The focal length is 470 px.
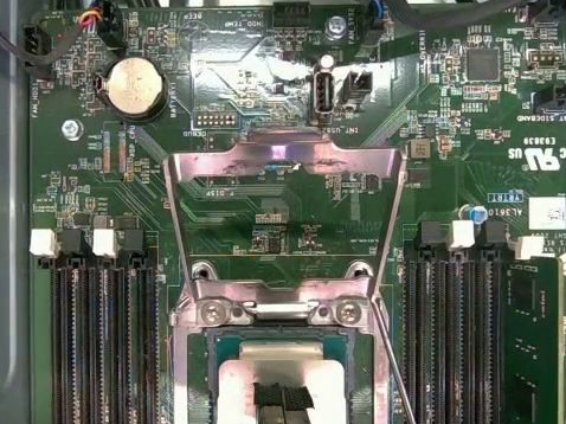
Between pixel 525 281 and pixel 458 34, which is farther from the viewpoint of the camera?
pixel 458 34

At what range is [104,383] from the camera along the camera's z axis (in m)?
0.162

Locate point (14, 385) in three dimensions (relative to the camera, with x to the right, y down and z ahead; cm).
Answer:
(-9.4, 6.1, 15.6)

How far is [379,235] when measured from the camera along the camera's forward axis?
0.552ft

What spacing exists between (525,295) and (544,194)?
0.136 ft

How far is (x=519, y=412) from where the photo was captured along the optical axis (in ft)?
0.505

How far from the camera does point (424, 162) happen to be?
171 mm

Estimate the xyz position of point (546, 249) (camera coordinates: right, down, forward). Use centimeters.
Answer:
(9.4, 1.3, 17.1)

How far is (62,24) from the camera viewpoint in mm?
168

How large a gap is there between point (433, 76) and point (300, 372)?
0.115 metres

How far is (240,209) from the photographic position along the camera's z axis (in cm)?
16.8

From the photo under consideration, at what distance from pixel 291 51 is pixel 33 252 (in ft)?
0.370

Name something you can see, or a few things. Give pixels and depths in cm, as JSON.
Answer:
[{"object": "thin lever rod", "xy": [398, 381], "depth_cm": 16.6}, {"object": "hinged load plate", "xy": [280, 161], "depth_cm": 16.5}, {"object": "socket", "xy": [187, 392], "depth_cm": 16.3}, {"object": "cpu", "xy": [238, 379], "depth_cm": 15.7}]

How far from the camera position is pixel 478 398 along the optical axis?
0.542 ft

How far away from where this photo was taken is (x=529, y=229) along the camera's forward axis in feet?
0.561

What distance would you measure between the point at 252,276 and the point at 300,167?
0.042 meters
